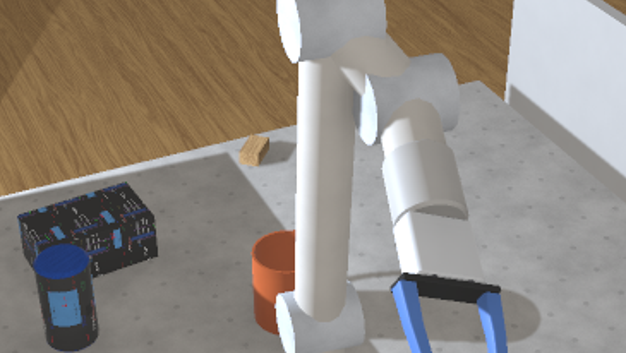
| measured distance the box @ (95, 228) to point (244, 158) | 1.1 ft |
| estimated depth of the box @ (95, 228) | 5.2 ft |
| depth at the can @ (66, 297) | 4.7 ft |
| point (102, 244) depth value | 5.2 ft |
